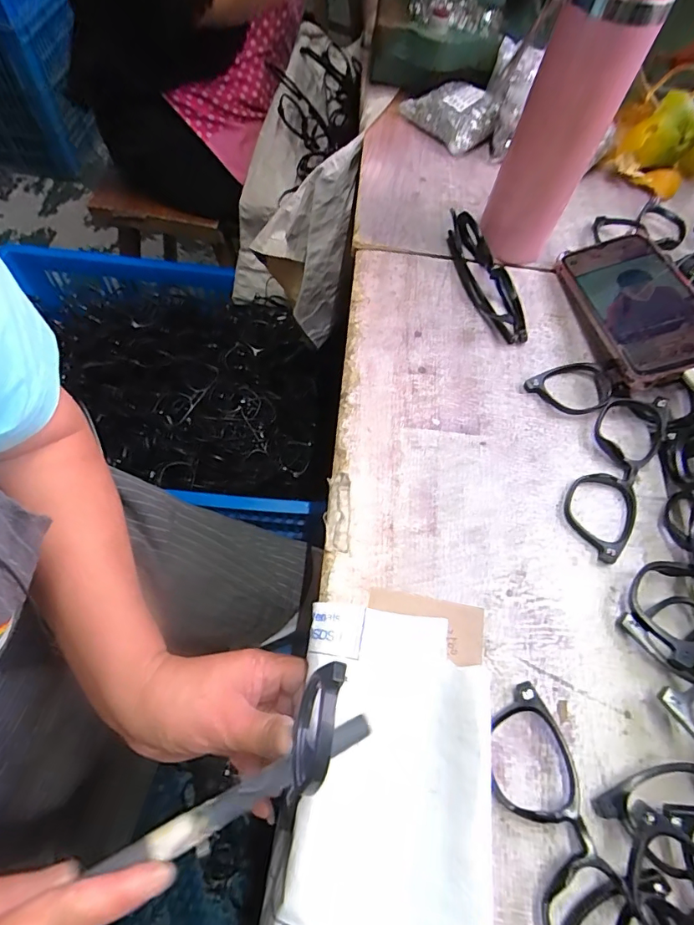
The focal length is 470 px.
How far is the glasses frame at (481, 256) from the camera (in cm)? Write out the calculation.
Edge pixels: (451, 209), (519, 345)
Physical span ≈ 13.3 cm
Span in the image = √((519 − 451)² + (345 − 209)²) = 152 px
Distance from the camera = focal length × physical span ÷ span in the image = 470 × 13.3 ÷ 152 = 41.1 cm
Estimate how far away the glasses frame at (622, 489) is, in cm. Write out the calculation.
Edge pixels: (655, 403), (601, 562)
Physical span ≈ 12.2 cm
Span in the image = √((655 − 601)² + (562 − 403)²) = 168 px
Distance from the camera = focal length × physical span ÷ span in the image = 470 × 12.2 ÷ 168 = 34.1 cm
